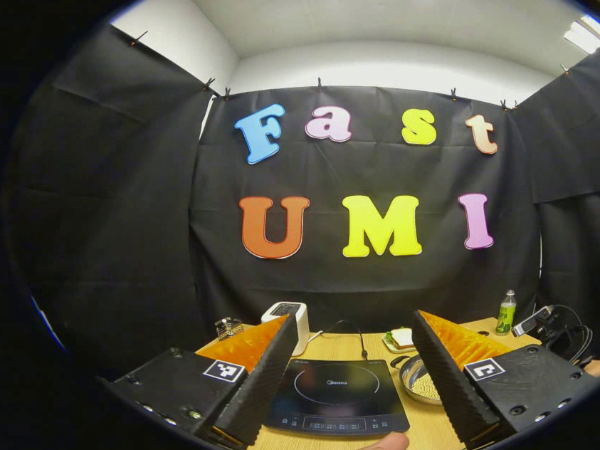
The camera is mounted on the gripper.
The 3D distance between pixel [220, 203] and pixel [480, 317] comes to 132.3 cm.
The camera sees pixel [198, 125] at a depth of 104.0 cm.
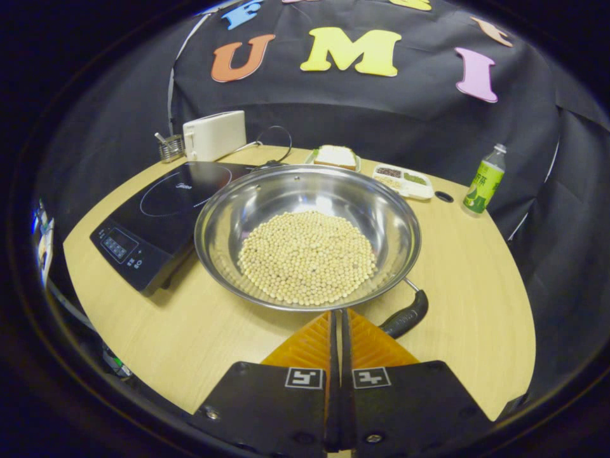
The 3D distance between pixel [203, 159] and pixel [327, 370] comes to 66.4 cm.
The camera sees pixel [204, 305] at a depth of 21.8 cm.
